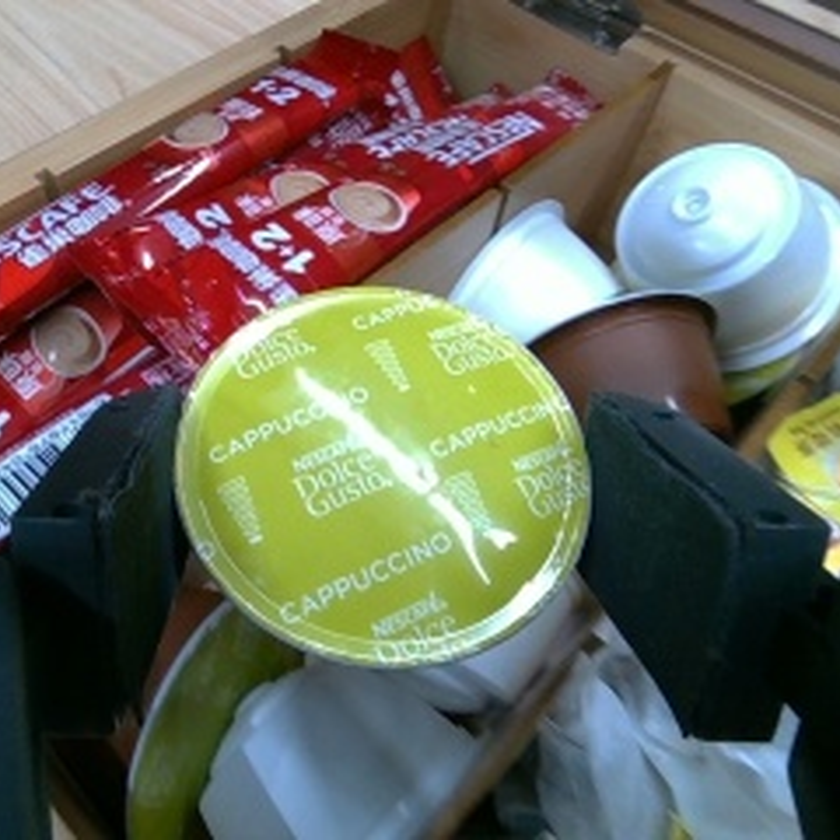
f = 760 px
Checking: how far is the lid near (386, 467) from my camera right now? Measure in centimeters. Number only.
8.3
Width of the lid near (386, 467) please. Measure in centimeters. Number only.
4.5
